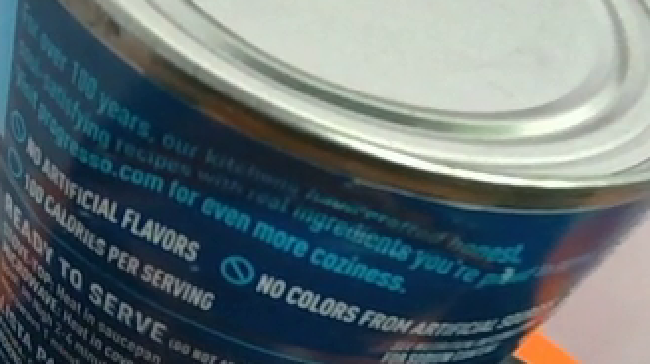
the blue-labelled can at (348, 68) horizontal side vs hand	right
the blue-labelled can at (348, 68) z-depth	6 cm
